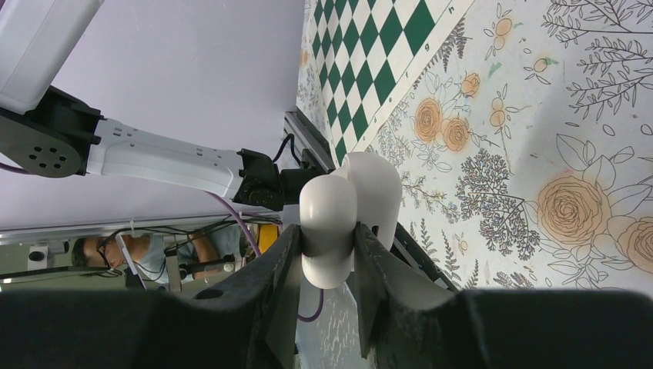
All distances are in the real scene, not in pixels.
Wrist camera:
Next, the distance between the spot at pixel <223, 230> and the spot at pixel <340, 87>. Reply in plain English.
Roughly 633 mm in a straight line.
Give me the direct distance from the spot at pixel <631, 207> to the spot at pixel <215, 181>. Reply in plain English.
About 462 mm, straight-line.
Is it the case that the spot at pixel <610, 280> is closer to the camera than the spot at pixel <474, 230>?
Yes.
